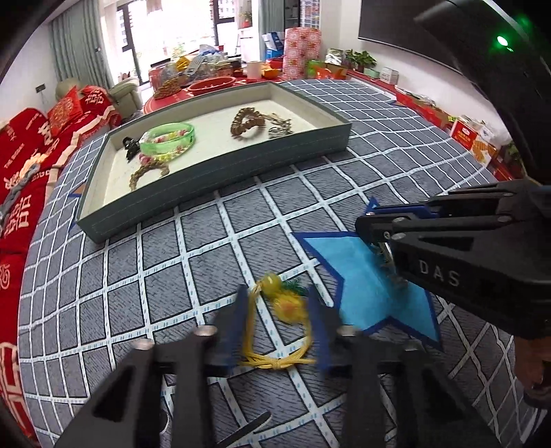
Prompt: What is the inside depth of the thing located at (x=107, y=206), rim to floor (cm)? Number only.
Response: 3.0

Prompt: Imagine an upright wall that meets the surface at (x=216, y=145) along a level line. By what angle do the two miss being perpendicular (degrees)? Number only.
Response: 1

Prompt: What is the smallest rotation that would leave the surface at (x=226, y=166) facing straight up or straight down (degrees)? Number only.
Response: 86

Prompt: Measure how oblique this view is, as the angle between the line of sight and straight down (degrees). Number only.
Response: 38

